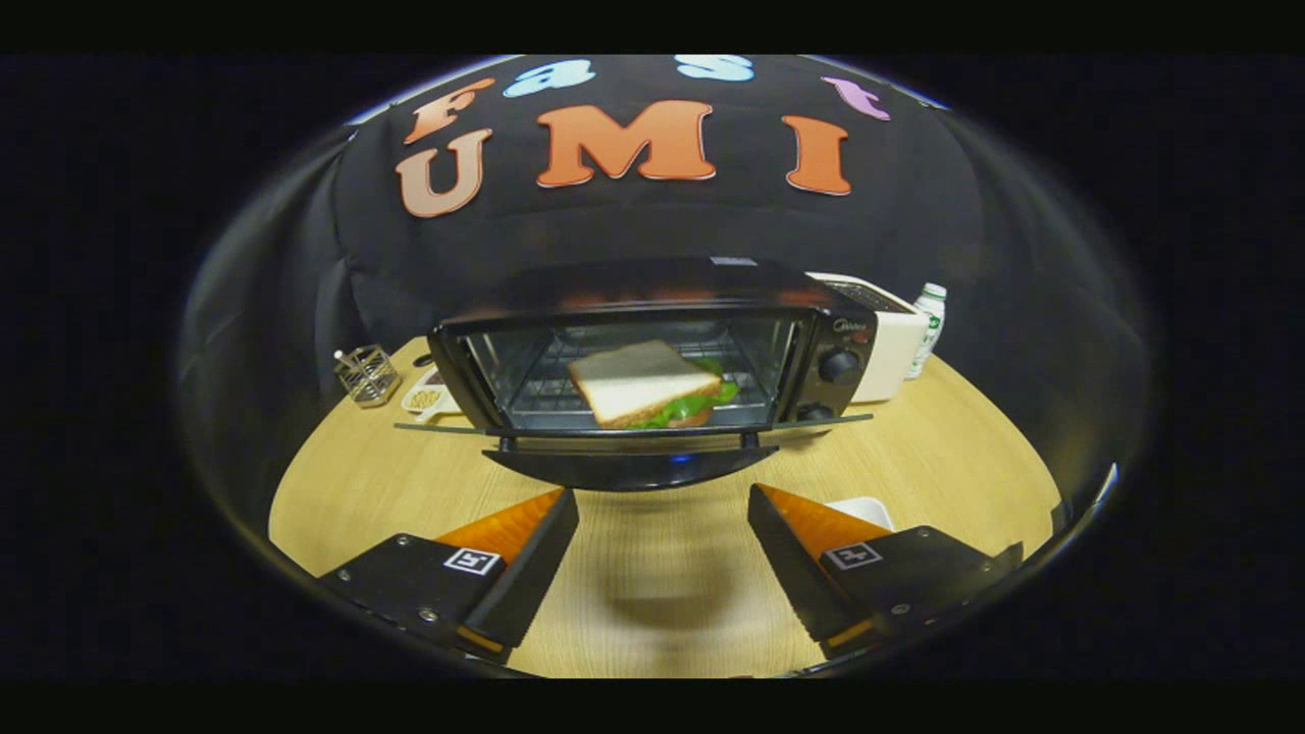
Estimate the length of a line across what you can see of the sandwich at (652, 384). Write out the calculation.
Physical size ≈ 13.4 cm
Opposite edges: (577, 388), (728, 381)
Apparent size = √((728 − 577)² + (388 − 381)²) = 151 px
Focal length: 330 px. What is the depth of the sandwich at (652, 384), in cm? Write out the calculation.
Distance from the camera = focal length × physical size ÷ apparent size = 330 × 13.4 ÷ 151 = 29.3 cm
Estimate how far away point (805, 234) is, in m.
0.57
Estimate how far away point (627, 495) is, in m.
0.30
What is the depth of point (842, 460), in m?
0.32
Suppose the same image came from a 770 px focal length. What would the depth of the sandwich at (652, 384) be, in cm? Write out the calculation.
Distance from the camera = focal length × physical size ÷ apparent size = 770 × 13.4 ÷ 151 = 68.3 cm
